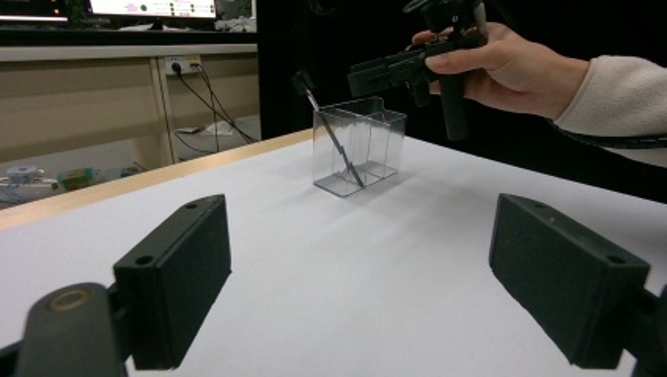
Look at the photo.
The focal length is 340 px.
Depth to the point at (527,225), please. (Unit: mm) about 83 mm
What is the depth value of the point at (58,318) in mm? about 53 mm
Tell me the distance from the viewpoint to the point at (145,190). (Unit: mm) about 416 mm
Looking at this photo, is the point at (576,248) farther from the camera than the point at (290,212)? no
